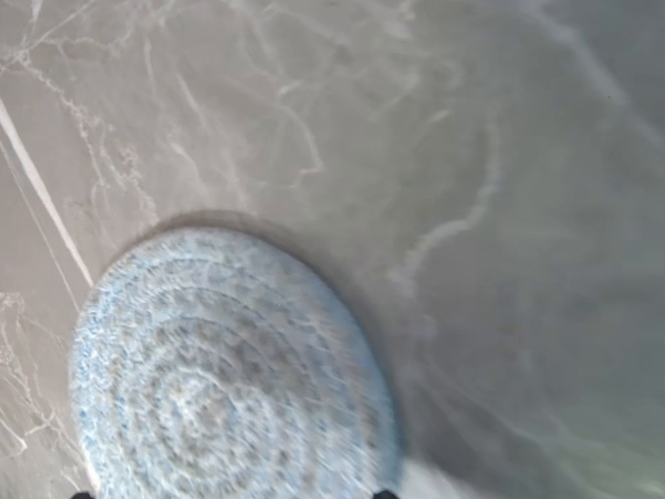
5 cm — is the point at x=500, y=464 closer than that to the camera?
Nope
I'm trying to figure out if the point at x=173, y=236 or the point at x=557, y=173 is closer to the camera. Which?
The point at x=557, y=173
what depth is the point at x=243, y=34 at
Give it in centimeters.
11.7 cm
More than 20 cm between the camera and the point at x=599, y=85?
Nope
Could you estimate how far the point at x=516, y=186 is from the camera, in centimeters?
10.6 cm
The point at x=533, y=411 — depth, in centimeters?
10.8 cm
